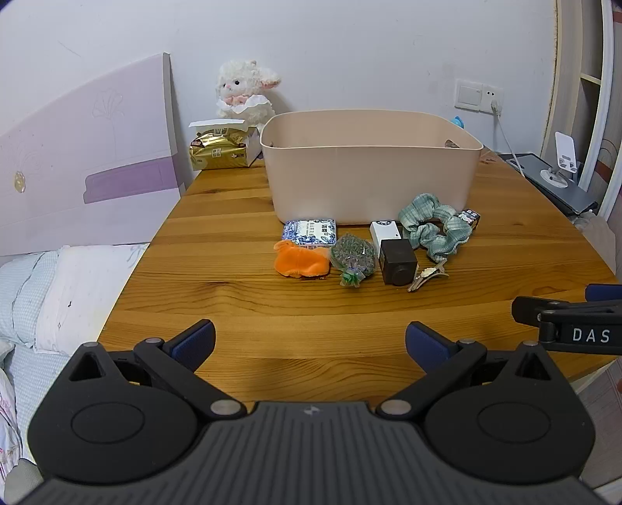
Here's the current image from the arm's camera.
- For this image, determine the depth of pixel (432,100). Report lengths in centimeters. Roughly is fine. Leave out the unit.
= 68
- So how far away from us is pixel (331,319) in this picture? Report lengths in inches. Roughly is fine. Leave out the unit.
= 11
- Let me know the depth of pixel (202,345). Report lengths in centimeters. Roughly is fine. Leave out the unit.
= 12
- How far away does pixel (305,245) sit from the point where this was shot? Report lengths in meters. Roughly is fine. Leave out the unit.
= 0.33
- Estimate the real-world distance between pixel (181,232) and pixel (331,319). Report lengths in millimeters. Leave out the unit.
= 266
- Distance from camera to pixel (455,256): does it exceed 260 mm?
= Yes.
